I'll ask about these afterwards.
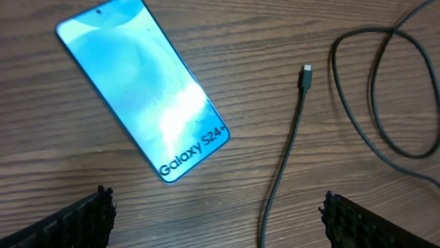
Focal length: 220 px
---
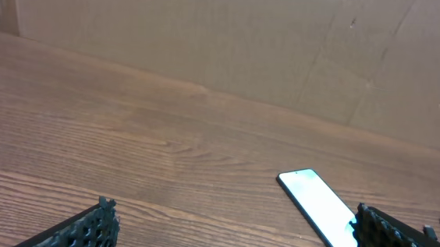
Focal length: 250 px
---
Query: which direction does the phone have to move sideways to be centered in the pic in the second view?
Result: left
